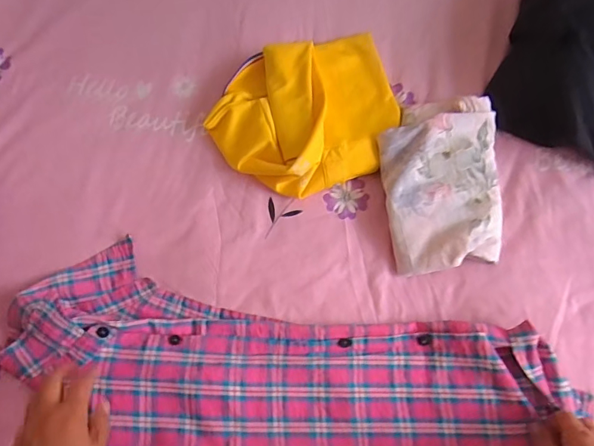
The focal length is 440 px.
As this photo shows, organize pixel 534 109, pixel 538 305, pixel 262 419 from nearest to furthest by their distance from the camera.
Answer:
pixel 262 419
pixel 538 305
pixel 534 109

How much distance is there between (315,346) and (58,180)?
0.402 m

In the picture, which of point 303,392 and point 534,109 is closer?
point 303,392

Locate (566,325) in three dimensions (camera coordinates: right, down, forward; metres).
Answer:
(0.336, 0.128, 0.553)

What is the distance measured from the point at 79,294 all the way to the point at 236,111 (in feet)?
1.016

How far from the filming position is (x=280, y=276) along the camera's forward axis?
56.7 centimetres

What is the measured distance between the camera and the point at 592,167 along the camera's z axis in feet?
1.993

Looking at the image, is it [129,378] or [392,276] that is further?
[392,276]

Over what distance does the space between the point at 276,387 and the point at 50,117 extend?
1.555 feet

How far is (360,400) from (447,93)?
43.4cm

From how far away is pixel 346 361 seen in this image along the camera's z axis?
52.8 centimetres

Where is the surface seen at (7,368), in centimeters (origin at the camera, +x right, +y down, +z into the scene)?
(-33.9, 17.0, 52.0)

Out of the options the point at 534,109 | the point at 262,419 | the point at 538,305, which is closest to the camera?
the point at 262,419

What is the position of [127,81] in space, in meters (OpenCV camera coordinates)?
(-0.244, -0.203, 0.637)

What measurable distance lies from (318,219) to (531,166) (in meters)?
0.305

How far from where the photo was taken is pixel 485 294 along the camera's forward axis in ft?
1.849

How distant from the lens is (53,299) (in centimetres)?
51.4

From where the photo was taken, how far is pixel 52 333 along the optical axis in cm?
51.5

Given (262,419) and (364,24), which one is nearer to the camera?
(262,419)

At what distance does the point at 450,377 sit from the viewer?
52.5cm

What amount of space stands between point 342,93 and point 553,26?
0.283m

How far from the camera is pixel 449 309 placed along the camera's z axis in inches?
22.16

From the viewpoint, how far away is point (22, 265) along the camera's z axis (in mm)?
569
